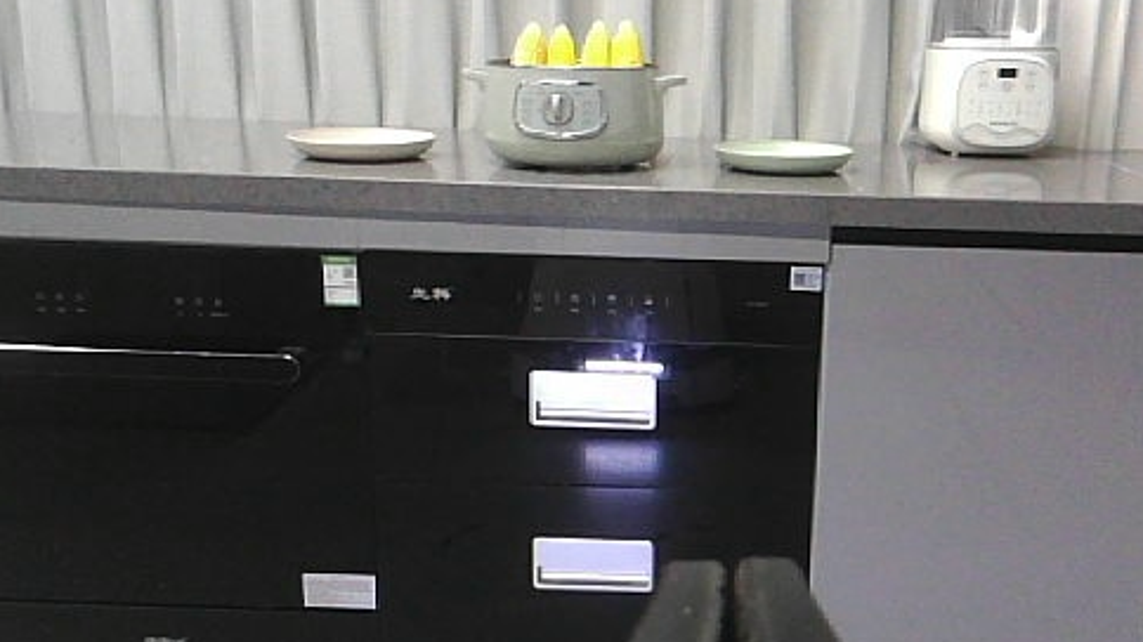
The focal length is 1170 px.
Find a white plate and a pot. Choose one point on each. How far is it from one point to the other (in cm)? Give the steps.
White plate: pixel (353, 145), depth ≈ 154.7 cm
Pot: pixel (549, 114), depth ≈ 149.6 cm
Gap across the image ≈ 26.7 cm
Depth gap = 154.7 - 149.6 = 5.1 cm
Straight-line distance = √(gap across the image² + depth gap²) = √(26.7² + 5.1²) = 27.2 cm
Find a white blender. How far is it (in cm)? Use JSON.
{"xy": [988, 60], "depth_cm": 179.7}
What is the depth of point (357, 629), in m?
1.623
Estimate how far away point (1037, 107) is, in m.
1.817
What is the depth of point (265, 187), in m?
1.445
